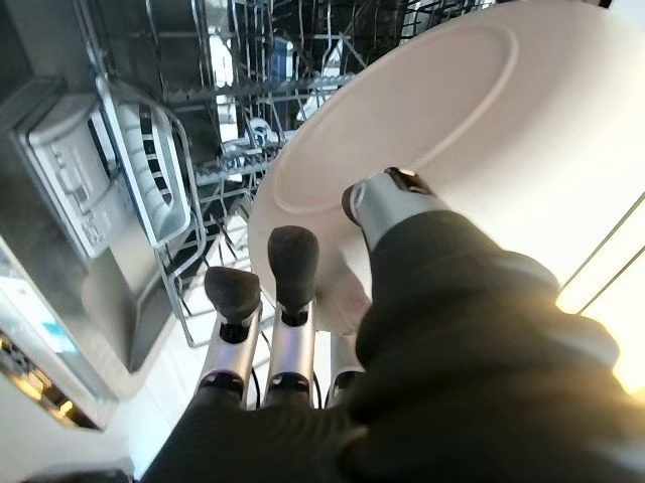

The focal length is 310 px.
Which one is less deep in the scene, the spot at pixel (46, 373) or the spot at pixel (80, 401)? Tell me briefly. the spot at pixel (46, 373)
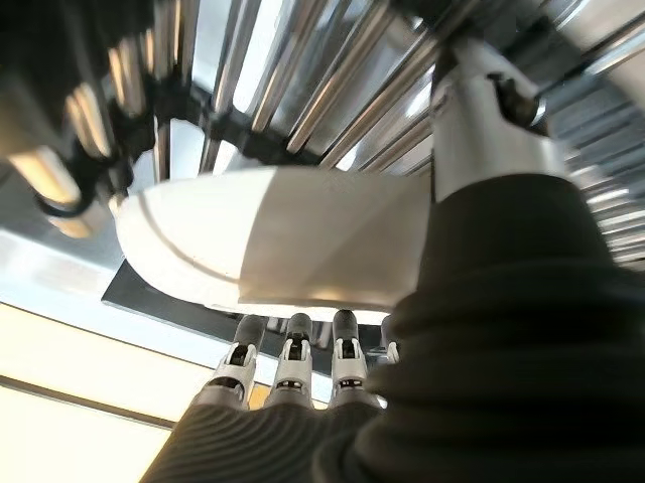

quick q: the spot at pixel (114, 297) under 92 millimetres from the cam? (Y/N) N
